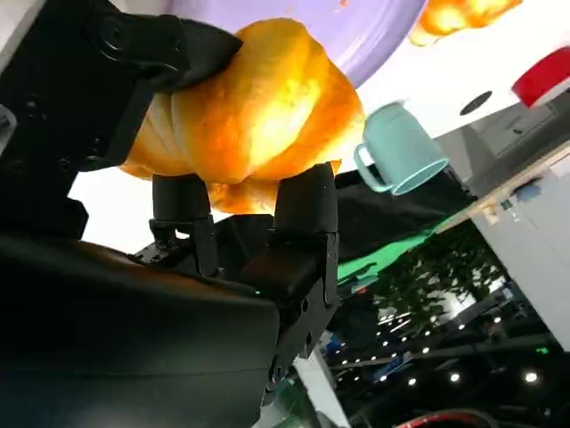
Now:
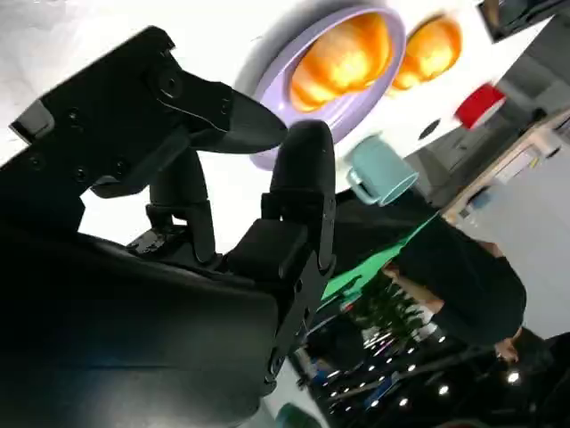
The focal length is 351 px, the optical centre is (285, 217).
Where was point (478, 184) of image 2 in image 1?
[528, 174]
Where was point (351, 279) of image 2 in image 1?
[364, 265]
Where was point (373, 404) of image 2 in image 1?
[382, 379]
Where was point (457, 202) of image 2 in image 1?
[499, 193]
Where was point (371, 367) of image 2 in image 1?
[385, 343]
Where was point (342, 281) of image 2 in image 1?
[354, 266]
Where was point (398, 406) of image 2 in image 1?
[407, 384]
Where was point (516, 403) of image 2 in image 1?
[529, 401]
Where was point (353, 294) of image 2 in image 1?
[367, 278]
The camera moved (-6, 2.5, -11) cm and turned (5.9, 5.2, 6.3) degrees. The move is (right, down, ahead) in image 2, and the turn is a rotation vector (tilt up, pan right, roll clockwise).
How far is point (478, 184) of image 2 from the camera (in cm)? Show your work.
Same point in image 1: (528, 174)
Lens distortion: small
With the camera's turn undone = (528, 174) rotated by (-5.9, -5.2, -6.3) degrees = (478, 189)
Disparity in y = 189 - 184 = 5 px, too small to triangulate
Estimated depth ≈ 190.0 cm
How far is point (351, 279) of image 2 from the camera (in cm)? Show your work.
Same point in image 1: (364, 265)
Lens distortion: small
With the camera's turn undone = (364, 265) rotated by (-5.9, -5.2, -6.3) degrees = (339, 294)
Disparity in y = 294 - 279 = 15 px
Pixels from centre = 294 - 217 = 77 px
Depth = (focal length * move down - pixels from centre * move ahead) / disparity = (351 * 2.5 - 77 * (-11)) / 15 = (877.5 - (-847)) / 15 = 1724.5 / 15 = 115.0 cm
